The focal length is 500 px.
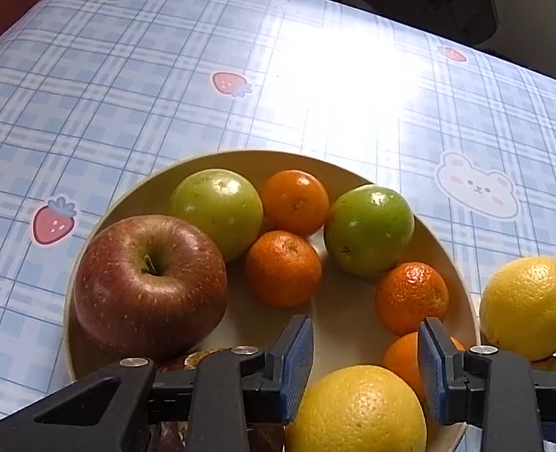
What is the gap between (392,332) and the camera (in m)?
0.230

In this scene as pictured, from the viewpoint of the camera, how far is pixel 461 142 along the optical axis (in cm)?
35.2

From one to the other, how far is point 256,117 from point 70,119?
0.122 m

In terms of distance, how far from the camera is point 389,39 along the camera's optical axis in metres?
0.418

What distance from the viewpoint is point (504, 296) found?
0.752 feet

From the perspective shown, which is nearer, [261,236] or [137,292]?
[137,292]

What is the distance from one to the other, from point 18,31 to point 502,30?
3.960 feet

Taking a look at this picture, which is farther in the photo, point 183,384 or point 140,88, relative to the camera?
point 140,88

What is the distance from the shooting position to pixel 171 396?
95 millimetres

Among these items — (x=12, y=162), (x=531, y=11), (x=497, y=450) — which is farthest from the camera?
(x=531, y=11)

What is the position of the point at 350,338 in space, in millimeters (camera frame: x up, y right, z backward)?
(-55, 35, -243)

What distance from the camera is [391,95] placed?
0.367 m

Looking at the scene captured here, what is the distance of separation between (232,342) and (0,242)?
0.442 ft

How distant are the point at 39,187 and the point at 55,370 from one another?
106mm

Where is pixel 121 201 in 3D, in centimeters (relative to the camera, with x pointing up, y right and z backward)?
(1.1, -7.6, -23.7)

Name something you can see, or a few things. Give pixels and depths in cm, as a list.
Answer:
- big lemon (355,419): 15.2 cm
- plate (141,186): 24.4 cm

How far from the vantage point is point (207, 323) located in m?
0.191

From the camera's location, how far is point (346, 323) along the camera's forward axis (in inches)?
9.72
